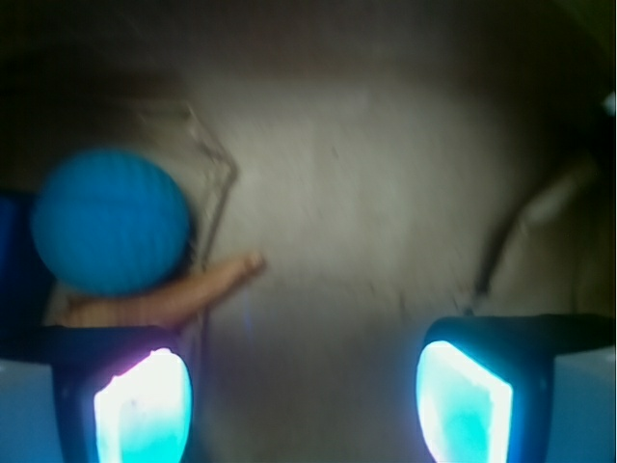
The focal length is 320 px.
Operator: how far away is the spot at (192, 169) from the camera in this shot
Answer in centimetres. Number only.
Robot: 11.6
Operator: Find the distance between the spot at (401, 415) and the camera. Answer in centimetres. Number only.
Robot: 12.3
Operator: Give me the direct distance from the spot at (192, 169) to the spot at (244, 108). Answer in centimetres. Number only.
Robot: 2.9
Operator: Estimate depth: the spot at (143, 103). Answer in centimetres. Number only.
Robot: 11.2
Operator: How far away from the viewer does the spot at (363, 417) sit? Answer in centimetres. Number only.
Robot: 12.2
